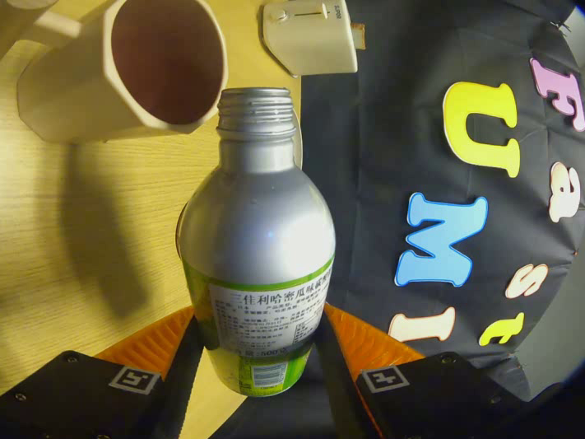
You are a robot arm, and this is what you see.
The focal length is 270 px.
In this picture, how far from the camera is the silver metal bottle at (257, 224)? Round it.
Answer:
8 centimetres
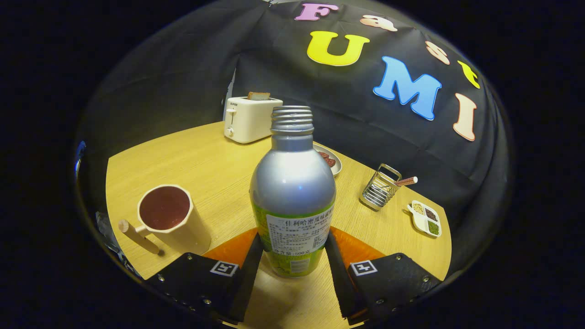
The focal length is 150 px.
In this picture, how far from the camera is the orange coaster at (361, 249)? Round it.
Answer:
9 centimetres
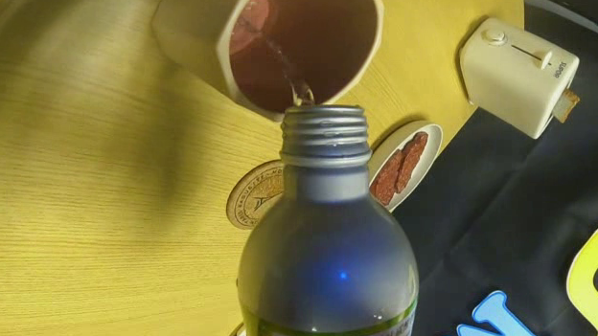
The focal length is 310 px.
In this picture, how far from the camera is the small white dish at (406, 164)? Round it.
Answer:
53 centimetres
